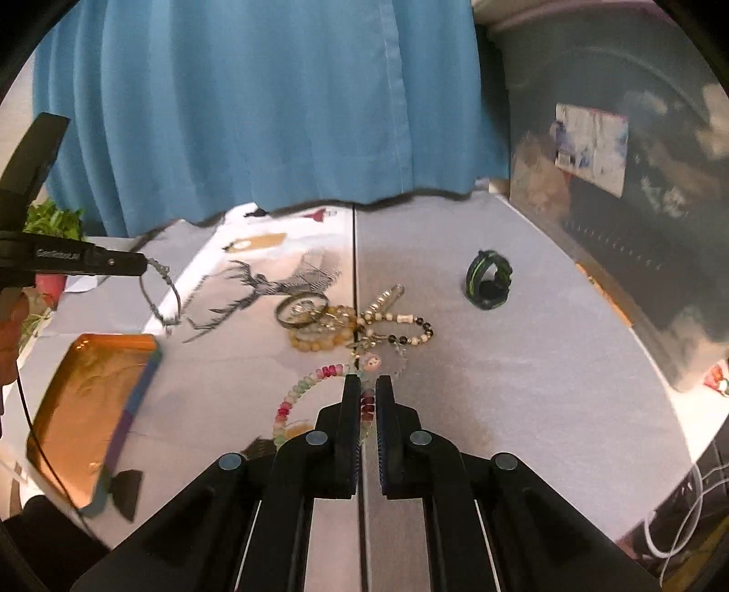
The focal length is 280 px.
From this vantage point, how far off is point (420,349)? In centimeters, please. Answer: Close to 26.7 cm.
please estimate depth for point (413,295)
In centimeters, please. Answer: Point (413,295) sits about 33.2 cm away.
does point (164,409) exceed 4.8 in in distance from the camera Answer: yes
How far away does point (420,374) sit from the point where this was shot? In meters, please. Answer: Roughly 0.246 m from the viewpoint.
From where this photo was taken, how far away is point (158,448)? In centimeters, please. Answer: Estimated at 18.7 cm.
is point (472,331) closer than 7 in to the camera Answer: no
